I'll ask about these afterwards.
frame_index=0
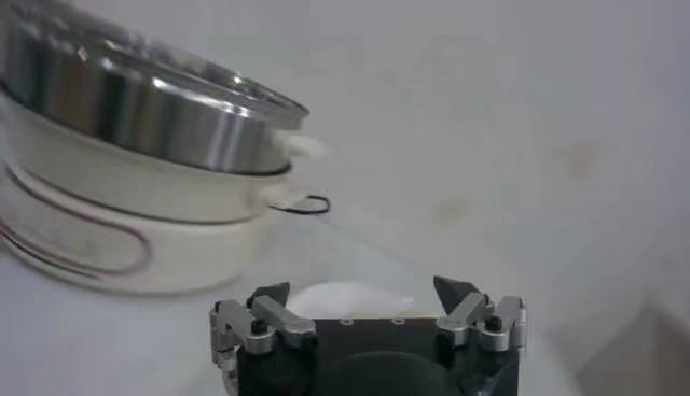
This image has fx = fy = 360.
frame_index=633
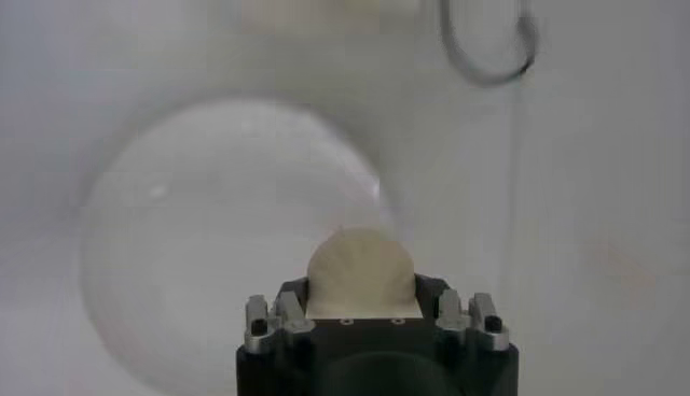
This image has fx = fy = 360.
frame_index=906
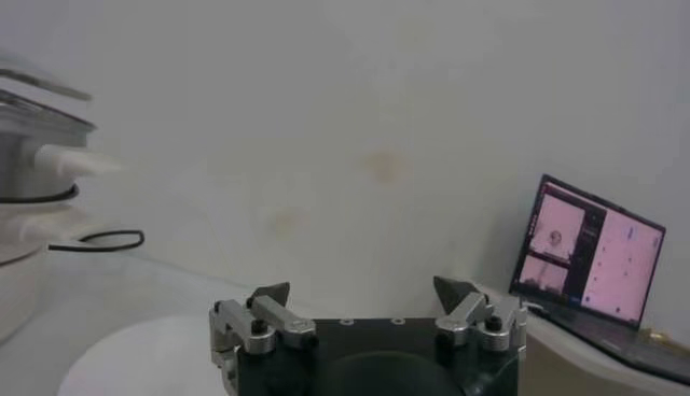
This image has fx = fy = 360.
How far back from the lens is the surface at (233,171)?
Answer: 67.9 centimetres
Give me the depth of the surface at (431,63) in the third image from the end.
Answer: 63.5 centimetres
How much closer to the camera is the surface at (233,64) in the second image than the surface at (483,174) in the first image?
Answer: 25.8 centimetres
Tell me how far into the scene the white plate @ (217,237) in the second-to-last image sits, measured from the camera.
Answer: 36.6 centimetres
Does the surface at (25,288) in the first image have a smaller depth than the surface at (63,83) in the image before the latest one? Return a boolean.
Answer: true
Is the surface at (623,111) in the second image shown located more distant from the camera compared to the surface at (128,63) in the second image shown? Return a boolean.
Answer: true
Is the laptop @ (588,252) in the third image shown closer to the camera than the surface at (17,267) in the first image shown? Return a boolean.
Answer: false
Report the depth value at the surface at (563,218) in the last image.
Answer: 72.6 centimetres
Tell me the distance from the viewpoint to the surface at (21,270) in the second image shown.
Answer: 31.5 centimetres
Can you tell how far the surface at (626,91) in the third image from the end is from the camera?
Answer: 55.2 centimetres
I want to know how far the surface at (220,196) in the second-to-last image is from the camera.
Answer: 36.5 centimetres
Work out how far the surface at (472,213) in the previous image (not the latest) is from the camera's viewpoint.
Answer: 47.8 centimetres
